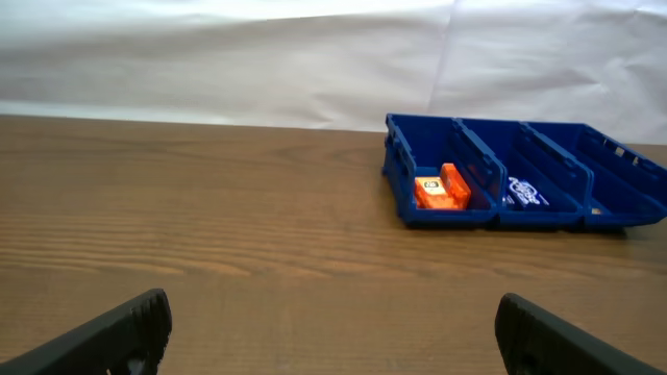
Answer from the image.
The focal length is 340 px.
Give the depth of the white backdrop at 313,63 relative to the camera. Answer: 53.7 centimetres
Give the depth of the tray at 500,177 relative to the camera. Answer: 35.5 centimetres
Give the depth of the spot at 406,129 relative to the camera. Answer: 47.1 centimetres
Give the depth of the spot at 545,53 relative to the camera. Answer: 53.6 centimetres
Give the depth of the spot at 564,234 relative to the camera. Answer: 39.5 centimetres
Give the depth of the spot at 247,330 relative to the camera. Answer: 26.4 centimetres
